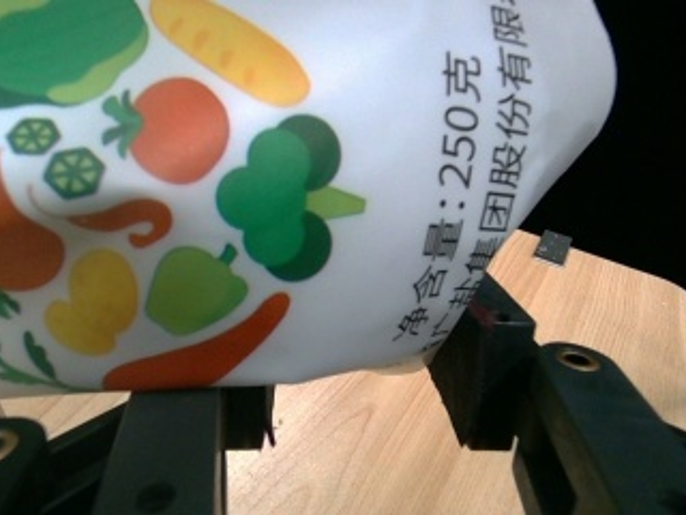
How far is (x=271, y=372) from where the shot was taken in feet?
0.209

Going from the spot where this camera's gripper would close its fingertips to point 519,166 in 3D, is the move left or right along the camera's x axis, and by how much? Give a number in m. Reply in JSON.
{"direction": "right", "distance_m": 0.022}

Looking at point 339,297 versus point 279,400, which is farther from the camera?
point 279,400

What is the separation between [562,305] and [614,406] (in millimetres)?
258

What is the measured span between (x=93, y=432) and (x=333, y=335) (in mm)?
36

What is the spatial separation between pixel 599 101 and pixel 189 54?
5.4 centimetres

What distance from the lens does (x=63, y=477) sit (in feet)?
0.191

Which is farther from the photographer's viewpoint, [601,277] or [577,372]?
[601,277]

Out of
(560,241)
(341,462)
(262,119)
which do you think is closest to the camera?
(262,119)

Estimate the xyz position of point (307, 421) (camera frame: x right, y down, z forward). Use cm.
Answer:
(-1.6, 7.2, 20.4)

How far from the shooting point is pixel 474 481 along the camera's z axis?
0.192 metres

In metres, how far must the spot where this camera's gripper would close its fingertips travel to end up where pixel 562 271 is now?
0.268

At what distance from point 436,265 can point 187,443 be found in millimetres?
38

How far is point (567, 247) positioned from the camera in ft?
1.177

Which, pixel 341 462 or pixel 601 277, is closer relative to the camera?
pixel 341 462

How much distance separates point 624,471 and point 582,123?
43mm

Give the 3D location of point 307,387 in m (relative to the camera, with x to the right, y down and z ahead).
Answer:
(-0.017, 0.062, 0.220)

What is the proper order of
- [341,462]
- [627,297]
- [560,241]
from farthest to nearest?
1. [560,241]
2. [627,297]
3. [341,462]

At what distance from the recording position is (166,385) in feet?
0.196

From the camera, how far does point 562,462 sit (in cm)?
6.3

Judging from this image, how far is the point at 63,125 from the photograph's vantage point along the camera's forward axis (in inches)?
1.76

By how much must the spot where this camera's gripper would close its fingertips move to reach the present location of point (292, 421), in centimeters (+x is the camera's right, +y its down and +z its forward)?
(-2.2, 6.4, 8.9)

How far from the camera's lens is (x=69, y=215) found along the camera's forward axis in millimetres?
47

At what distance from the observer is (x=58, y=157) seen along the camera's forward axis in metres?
0.045

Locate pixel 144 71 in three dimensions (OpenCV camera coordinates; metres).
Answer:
(-0.020, -0.019, 0.046)

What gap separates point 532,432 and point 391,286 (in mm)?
36

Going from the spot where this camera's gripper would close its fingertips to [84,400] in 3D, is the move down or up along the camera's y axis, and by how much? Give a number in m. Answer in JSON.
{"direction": "down", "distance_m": 0.056}
